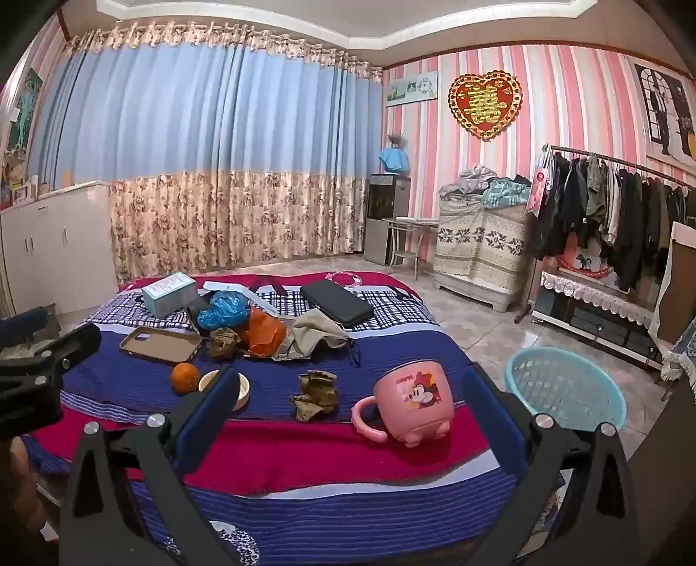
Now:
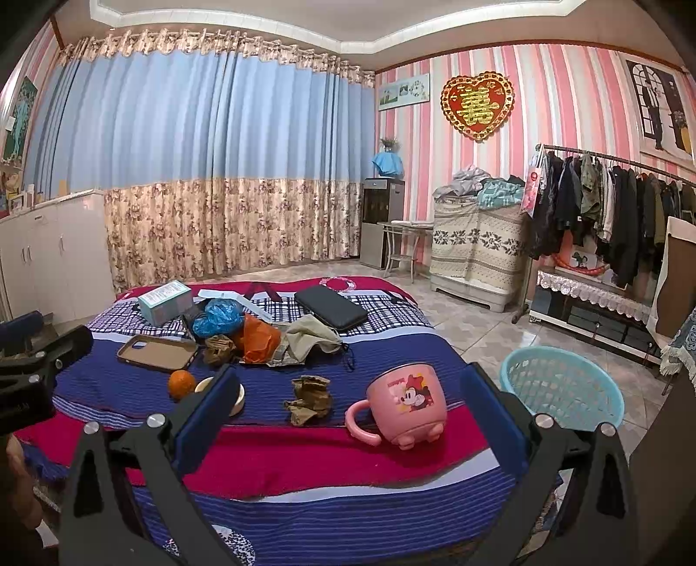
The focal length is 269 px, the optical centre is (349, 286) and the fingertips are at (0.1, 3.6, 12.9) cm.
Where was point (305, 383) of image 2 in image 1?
[312, 378]
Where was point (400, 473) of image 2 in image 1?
[406, 471]
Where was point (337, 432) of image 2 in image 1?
[343, 428]
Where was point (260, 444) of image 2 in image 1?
[265, 439]
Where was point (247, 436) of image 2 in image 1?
[252, 431]
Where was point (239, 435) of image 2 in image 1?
[243, 429]
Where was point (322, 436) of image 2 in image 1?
[328, 432]
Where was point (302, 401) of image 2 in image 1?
[308, 396]
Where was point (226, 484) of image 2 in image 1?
[230, 480]
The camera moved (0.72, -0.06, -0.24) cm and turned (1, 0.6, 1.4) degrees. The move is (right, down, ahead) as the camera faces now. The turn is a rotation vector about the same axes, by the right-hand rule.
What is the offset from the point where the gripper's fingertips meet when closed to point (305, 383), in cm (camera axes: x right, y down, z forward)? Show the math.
Match in image 1: (312, 378)
Lens distortion: small
Corrected for the turn = (312, 378) rotated by (-1, -0.6, -1.4) degrees = (311, 384)
Shift in x = 311 - 305 = 6 px, too small to triangulate
Depth by eye: about 27.2 cm
Right of the camera: about -4.7 cm
Down from the camera: about 10.4 cm
Offset = (right, down, depth) - fingertips = (-4.7, 10.4, 27.2) - (0.1, 3.6, 12.9) = (-4.8, 6.8, 14.3) cm
Between the fingers? no
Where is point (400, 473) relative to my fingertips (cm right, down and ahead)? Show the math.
Match in image 1: (406, 471)
Lens distortion: too large to triangulate
Depth by eye: about 20.3 cm
Right of the camera: about 4.8 cm
Down from the camera: about 17.5 cm
Offset = (right, down, depth) - fingertips = (4.8, 17.5, 20.3) - (0.1, 3.6, 12.9) = (4.7, 13.9, 7.4) cm
Between the fingers? no
